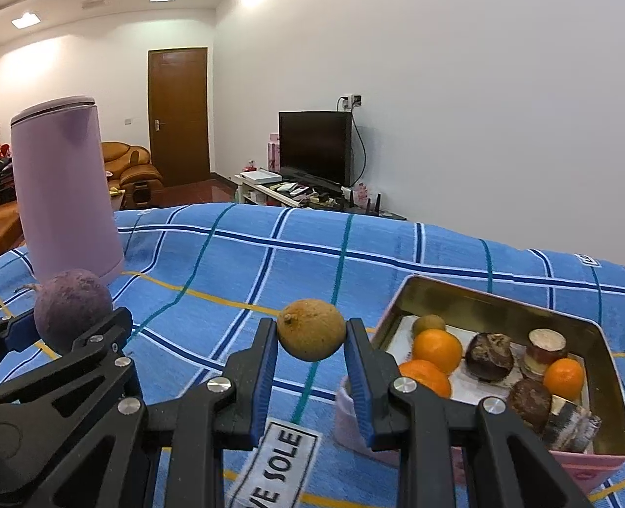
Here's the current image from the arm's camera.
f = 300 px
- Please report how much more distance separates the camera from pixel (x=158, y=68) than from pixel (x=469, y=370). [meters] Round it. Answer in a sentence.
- Pixel (x=158, y=68) is more remote from the camera than pixel (x=469, y=370) by 3.1 meters.
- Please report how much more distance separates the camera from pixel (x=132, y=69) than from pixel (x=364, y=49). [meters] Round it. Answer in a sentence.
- Pixel (x=132, y=69) is more remote from the camera than pixel (x=364, y=49) by 1.6 meters.
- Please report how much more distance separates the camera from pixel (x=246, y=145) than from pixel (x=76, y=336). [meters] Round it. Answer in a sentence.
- Pixel (x=246, y=145) is more remote from the camera than pixel (x=76, y=336) by 3.0 meters.
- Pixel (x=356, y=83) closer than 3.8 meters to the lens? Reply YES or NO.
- YES
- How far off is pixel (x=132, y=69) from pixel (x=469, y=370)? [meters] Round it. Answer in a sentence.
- The 3D distance between pixel (x=469, y=370) and pixel (x=132, y=69) comes to 4.7 meters.
